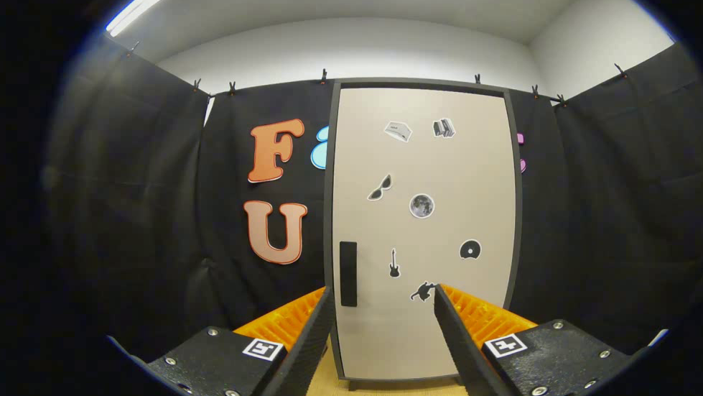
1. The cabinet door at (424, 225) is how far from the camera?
36.8 centimeters.
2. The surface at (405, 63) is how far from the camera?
123.4 centimeters.
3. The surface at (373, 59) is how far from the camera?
125.5 centimeters.
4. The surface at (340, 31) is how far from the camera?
129.9 centimeters.
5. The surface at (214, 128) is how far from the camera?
109.5 centimeters.
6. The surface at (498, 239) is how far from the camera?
34.8 centimeters.
